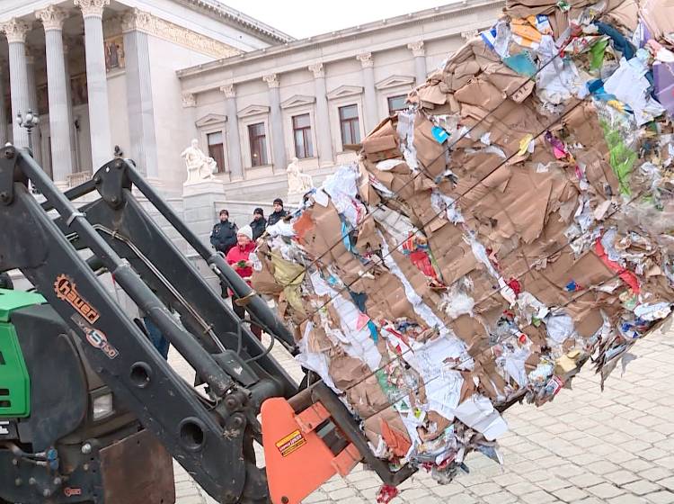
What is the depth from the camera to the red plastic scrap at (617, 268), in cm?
239.5
